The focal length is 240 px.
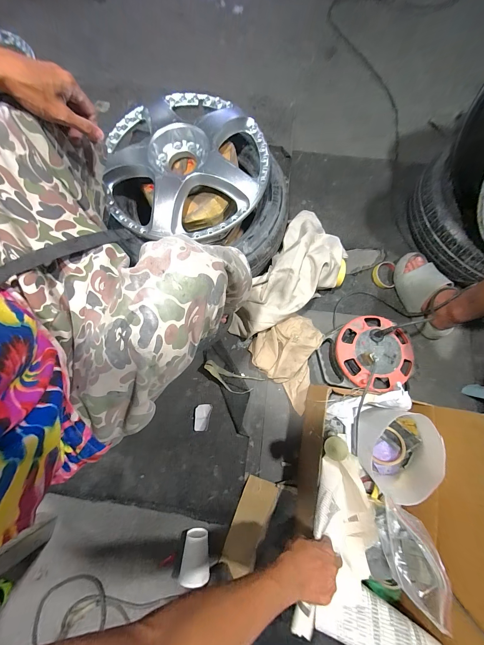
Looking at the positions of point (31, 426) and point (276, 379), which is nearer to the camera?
point (31, 426)

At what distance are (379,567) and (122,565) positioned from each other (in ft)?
2.007

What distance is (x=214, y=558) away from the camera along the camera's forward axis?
1.958 feet

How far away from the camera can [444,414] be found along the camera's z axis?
1.683ft

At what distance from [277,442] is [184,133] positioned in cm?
86.5

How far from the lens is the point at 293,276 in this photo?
0.637 metres

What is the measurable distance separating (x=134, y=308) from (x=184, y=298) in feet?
0.198

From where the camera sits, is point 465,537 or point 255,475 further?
point 255,475

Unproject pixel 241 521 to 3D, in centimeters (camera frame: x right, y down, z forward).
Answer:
(-0.2, 52.1, 63.4)

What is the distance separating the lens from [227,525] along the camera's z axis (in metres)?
0.637

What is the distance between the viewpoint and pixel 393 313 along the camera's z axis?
0.762m

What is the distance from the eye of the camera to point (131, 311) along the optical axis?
0.281 meters

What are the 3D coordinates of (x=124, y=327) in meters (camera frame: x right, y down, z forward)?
(-0.139, 0.006, 0.286)

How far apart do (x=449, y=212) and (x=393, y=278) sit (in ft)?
0.716

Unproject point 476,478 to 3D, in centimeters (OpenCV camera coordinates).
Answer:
(44.5, 29.6, 46.0)

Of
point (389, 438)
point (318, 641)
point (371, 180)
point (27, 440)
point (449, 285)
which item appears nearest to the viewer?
point (27, 440)

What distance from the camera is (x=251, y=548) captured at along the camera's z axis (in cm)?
60.6

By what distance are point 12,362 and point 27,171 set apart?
288 mm

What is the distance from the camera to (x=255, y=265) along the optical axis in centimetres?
65.4

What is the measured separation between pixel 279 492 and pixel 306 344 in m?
0.397

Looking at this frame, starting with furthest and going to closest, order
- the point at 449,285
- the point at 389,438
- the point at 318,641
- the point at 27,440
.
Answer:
the point at 449,285 → the point at 389,438 → the point at 318,641 → the point at 27,440

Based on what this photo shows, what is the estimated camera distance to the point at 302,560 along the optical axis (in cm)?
40.0
